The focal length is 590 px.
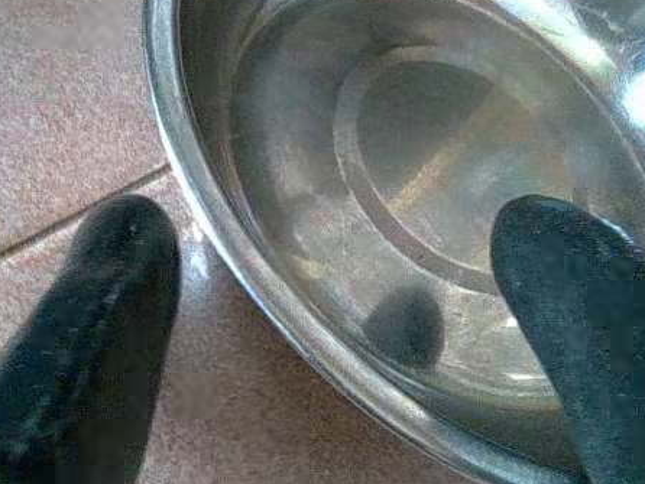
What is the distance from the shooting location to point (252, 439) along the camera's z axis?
0.348 feet

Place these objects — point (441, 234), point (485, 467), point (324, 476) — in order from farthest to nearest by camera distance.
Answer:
point (441, 234) > point (324, 476) > point (485, 467)

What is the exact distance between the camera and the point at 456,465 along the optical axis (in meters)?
0.08

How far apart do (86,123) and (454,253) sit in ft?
0.29

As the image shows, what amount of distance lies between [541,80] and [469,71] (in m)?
0.03

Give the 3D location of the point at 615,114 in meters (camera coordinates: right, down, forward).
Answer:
(0.091, -0.040, 0.181)

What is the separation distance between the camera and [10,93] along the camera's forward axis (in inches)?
4.60

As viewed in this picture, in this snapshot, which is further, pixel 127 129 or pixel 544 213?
pixel 127 129

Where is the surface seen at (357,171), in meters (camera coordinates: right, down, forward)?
(0.009, -0.018, 0.145)

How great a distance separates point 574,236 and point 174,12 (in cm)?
7.4

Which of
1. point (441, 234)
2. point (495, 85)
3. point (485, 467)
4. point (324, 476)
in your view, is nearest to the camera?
point (485, 467)

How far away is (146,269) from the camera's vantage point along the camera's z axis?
8.1 centimetres

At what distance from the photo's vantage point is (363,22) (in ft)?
0.54

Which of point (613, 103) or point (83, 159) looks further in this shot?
point (613, 103)

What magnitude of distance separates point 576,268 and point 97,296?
2.49 inches

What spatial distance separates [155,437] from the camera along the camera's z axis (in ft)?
0.33

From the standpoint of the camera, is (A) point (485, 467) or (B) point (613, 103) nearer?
(A) point (485, 467)

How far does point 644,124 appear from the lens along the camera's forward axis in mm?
179

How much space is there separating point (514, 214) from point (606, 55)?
0.11 metres

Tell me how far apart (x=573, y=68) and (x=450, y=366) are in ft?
0.37

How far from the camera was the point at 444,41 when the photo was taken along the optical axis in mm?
175

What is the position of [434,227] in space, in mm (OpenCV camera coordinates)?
(27, -4, 145)

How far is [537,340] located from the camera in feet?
0.29
